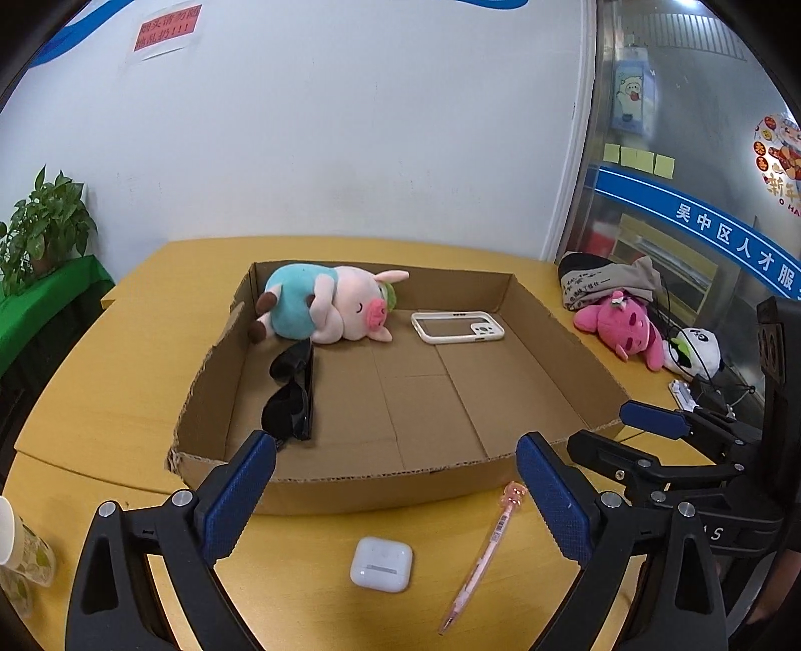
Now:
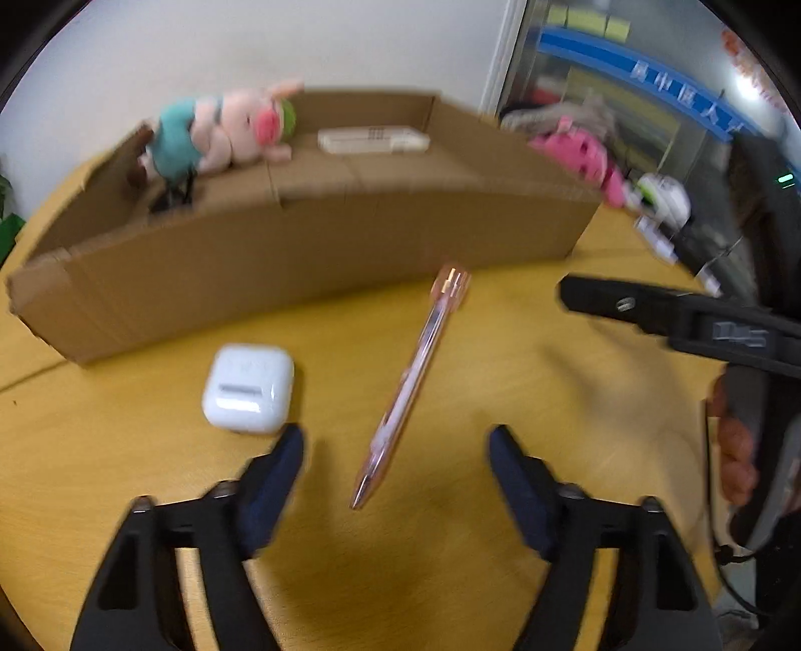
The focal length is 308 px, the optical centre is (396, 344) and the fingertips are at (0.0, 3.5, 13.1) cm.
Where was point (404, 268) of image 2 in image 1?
[486, 487]
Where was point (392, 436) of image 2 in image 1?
[469, 597]
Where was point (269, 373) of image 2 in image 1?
[399, 560]
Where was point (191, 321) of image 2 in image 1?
[335, 511]
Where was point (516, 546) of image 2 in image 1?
out of view
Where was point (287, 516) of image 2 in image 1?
[399, 637]
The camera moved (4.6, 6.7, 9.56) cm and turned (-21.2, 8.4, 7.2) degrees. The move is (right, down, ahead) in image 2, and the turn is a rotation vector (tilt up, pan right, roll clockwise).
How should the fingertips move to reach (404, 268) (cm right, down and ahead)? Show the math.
Match in image 1: (486, 487)
Lens distortion: too large to triangulate
Depth: about 19.1 cm
Right of the camera: about 0.5 cm
Down from the camera: about -4.9 cm
Offset = (right, down, depth) - fingertips = (0.5, -4.9, 19.1) - (0.0, 3.5, 13.1) = (0.5, -8.4, 6.0) cm
If I closed now, would that point be between the fingertips? no
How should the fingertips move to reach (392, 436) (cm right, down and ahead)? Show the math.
Match in image 1: (469, 597)
Lens distortion: too large to triangulate
Depth: about 14.2 cm
Right of the camera: about -0.2 cm
Down from the camera: about 4.4 cm
Offset = (right, down, depth) - fingertips = (-0.2, 4.4, 14.2) - (0.0, 3.5, 13.1) = (-0.2, 0.9, 1.1) cm
If I closed now, would that point be between the fingertips? maybe
